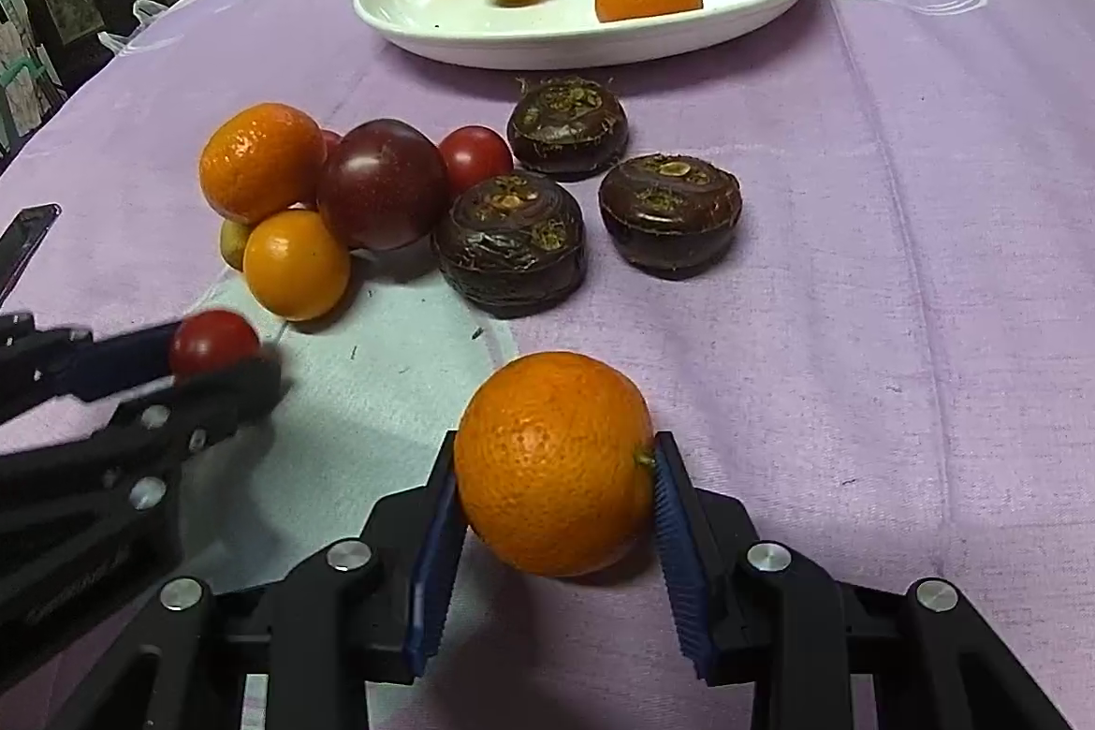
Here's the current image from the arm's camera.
Input: If you widened the canvas to add room next to the cherry tomato located at <211, 337> on the side away from the orange located at <555, 434>, which edge would you extend, right or left?
a) right
b) left
Output: b
Input: Would the cherry tomato located at <211, 337> be left of centre in a horizontally flipped copy of this image?
a) no
b) yes
Output: a
Input: Would it be incorrect to say the orange located at <555, 434> sits farther from the lens than the red tomato located at <476, 152>?
a) no
b) yes
Output: b
Input: If a loop walks image rows from top to bottom, which of the red tomato located at <476, 152> or the orange located at <555, 434> does it hit first?
a) the orange
b) the red tomato
Output: b
